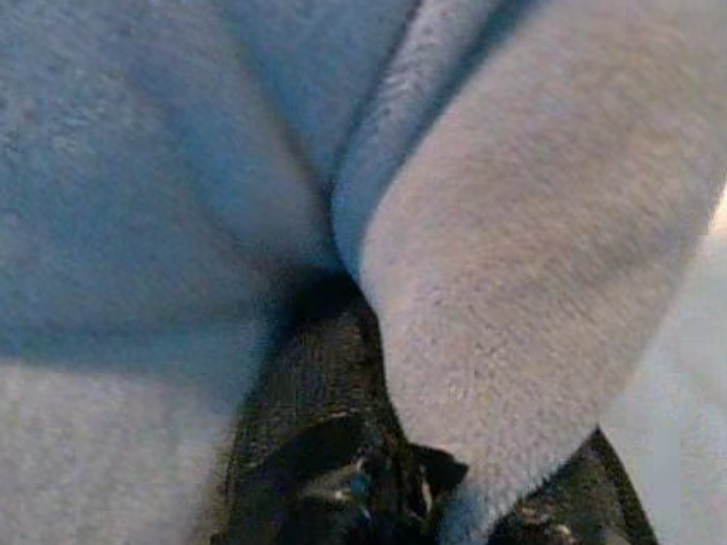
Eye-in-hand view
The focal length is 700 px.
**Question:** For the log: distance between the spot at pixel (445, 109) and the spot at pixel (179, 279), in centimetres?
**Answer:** 3.3 cm

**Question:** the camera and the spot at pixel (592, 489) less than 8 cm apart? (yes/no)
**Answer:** yes

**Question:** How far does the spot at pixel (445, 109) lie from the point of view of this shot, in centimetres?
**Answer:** 6.6 cm

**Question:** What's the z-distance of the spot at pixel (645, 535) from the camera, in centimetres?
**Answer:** 6.3 cm

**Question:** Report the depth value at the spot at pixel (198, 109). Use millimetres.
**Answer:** 64 mm

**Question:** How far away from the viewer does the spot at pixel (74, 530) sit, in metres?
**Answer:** 0.071 m

